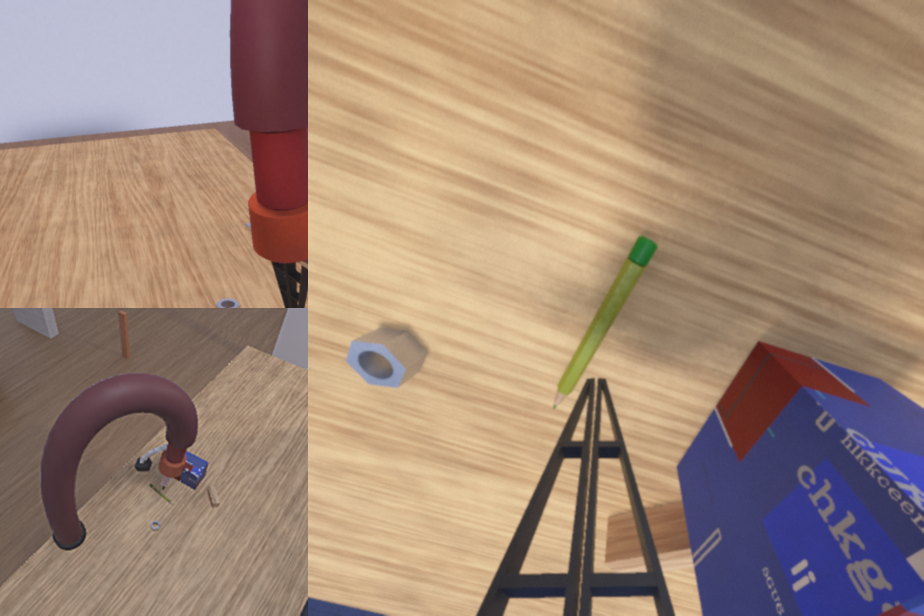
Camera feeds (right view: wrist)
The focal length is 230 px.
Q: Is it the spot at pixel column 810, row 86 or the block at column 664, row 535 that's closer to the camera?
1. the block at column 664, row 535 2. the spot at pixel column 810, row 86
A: 2.
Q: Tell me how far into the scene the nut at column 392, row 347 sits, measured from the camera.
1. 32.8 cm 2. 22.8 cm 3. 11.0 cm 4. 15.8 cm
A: 3.
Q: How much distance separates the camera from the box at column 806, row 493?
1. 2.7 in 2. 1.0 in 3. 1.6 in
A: 1.
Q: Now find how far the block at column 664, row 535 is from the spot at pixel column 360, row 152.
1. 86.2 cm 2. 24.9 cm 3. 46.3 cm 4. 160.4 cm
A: 2.
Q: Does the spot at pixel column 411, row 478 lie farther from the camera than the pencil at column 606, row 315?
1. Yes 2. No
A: 1.
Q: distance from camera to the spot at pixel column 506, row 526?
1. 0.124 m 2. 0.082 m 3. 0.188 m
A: 3.
